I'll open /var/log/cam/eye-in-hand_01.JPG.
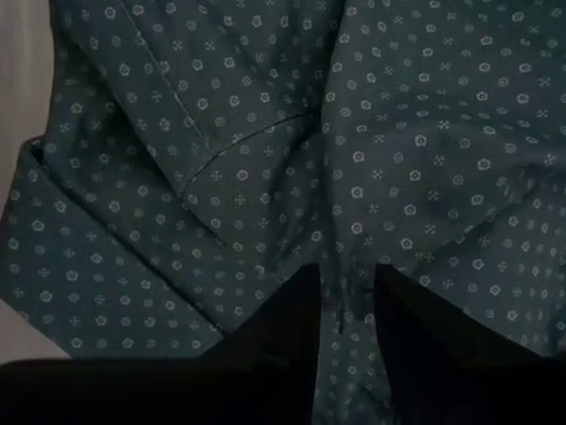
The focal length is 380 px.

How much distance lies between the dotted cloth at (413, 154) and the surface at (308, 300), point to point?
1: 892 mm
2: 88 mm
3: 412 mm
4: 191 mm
2
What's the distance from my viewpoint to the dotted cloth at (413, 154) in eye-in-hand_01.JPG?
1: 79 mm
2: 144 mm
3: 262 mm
2
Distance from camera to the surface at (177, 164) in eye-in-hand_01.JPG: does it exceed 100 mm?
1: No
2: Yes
2
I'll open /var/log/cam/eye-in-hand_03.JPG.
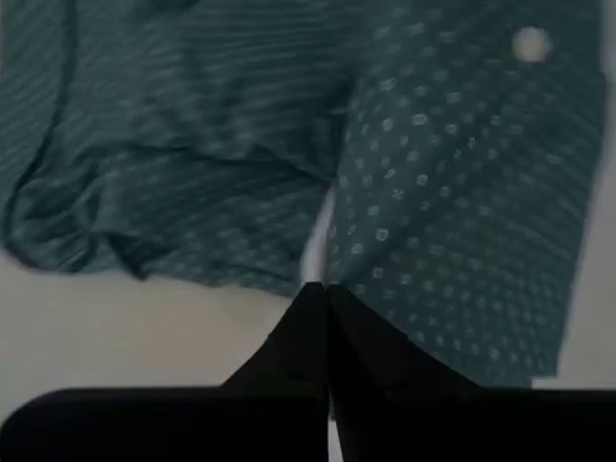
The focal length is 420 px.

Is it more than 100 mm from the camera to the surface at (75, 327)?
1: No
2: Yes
2
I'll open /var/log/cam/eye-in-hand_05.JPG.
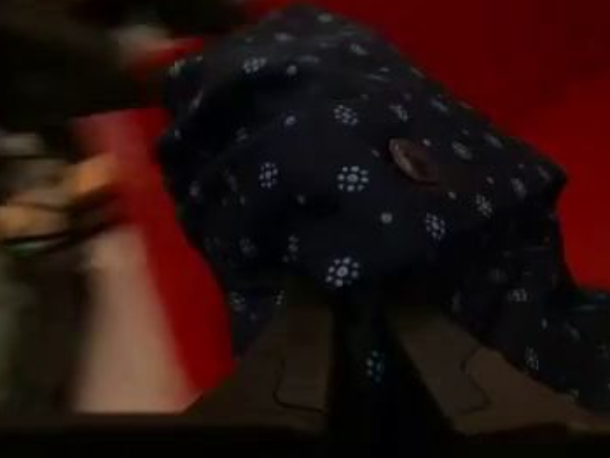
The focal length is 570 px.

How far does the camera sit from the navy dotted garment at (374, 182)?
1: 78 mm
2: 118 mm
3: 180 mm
2
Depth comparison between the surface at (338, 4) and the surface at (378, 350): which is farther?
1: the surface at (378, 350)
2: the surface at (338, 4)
2
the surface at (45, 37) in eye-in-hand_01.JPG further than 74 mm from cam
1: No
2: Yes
2
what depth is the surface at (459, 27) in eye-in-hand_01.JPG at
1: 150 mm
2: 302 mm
1
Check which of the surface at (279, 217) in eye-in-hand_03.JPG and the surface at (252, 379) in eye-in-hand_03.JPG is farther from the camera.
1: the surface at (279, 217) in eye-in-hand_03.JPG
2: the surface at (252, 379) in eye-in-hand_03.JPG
1
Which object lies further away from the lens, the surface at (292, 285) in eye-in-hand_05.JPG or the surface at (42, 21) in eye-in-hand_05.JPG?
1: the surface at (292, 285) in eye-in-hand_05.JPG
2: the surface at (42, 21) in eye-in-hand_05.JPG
2
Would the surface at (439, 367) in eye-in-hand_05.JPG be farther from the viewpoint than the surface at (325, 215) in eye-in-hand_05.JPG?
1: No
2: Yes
1
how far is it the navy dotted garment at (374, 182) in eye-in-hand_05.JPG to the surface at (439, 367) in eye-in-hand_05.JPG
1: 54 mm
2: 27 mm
1
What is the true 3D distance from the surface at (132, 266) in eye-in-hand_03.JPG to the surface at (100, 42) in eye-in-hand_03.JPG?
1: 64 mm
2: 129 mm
2
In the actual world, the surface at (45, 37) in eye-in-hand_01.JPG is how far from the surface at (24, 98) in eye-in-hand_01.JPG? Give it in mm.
24 mm.
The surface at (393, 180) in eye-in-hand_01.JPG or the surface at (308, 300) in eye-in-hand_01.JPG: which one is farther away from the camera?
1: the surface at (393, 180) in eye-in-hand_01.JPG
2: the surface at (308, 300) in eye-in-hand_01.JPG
1
